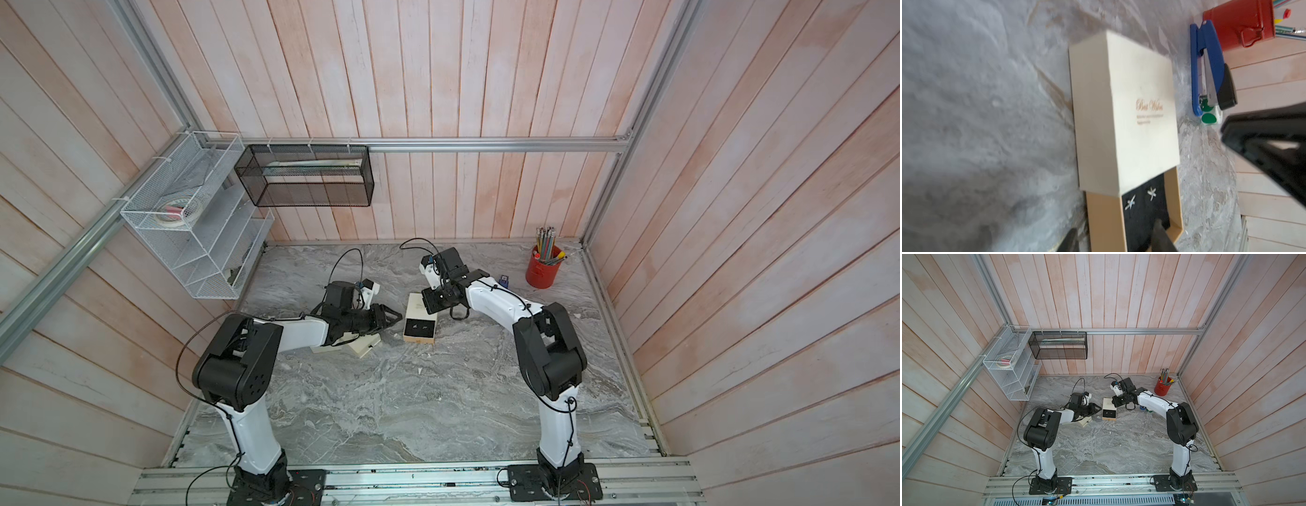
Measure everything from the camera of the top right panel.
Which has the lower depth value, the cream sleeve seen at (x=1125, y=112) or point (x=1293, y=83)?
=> the cream sleeve seen at (x=1125, y=112)
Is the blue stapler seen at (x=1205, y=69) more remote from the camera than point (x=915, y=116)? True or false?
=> true
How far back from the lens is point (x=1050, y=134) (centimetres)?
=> around 12.4 centimetres
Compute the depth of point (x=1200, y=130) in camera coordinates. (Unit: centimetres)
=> around 34.8 centimetres
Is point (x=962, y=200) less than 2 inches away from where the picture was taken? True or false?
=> false
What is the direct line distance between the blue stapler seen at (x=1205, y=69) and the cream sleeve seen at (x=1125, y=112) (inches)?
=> around 10.4 inches
